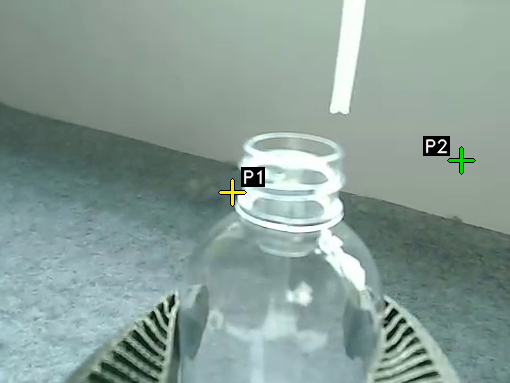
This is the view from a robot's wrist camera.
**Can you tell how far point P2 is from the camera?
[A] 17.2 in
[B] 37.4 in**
[A] 17.2 in

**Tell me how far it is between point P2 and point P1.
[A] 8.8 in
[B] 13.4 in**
[A] 8.8 in

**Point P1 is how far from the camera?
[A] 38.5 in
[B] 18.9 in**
[B] 18.9 in

